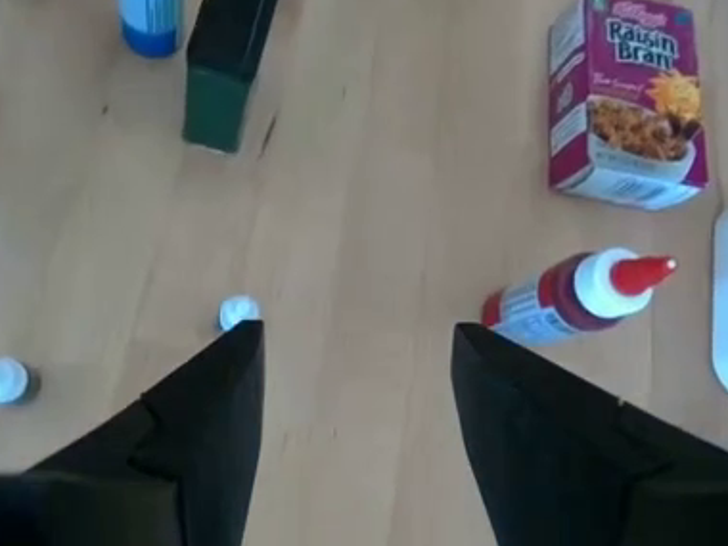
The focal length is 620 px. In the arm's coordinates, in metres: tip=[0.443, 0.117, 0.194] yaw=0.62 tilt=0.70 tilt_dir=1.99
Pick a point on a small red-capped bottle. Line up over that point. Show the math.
Small red-capped bottle: pixel (592, 292)
Where the gripper would land: (258, 417)
Error right in the image ≈ 0.128 m
Error up in the image ≈ 0.046 m
Image right, in the arm's axes = (cos(yaw), sin(yaw)) = (cos(0.62), sin(0.62)) = (0.814, 0.581)
Image up, in the arm's axes = (-sin(yaw), cos(yaw)) = (-0.581, 0.814)
Move = error right · image right + error up · image up = 0.128 · (0.814, 0.581) + 0.046 · (-0.581, 0.814) = (0.077, 0.112) m
New position = tip + move = (0.443, 0.117) + (0.077, 0.112) = (0.520, 0.229) m
Length of the move = √(0.077² + 0.112²) = 0.136 m
Lined up before moving (within 0.02 m)? 0.136 ≥ 0.02, so no
